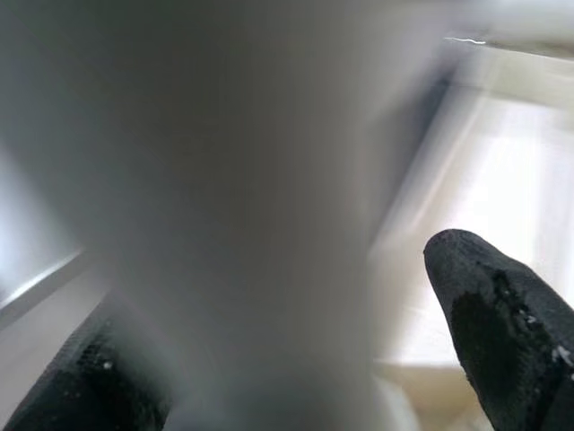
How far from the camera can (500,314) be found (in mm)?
66

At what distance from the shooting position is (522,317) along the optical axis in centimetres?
6.2

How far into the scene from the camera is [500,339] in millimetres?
66

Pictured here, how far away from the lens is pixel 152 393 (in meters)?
0.070

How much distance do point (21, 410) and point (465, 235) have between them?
98 mm

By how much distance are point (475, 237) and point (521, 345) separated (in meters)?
0.035

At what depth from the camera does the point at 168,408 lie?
7.2cm

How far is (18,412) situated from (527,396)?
0.280 ft

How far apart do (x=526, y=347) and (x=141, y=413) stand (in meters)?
0.068

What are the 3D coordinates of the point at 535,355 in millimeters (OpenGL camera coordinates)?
(40, -23, -59)

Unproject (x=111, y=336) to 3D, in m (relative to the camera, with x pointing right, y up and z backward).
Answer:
(-0.032, -0.023, -0.066)

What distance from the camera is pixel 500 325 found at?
66 millimetres

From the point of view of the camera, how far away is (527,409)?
0.061m

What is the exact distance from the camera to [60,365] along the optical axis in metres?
0.067

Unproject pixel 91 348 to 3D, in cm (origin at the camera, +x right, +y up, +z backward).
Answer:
(-3.6, -2.5, -6.6)

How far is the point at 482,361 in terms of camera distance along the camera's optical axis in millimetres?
71
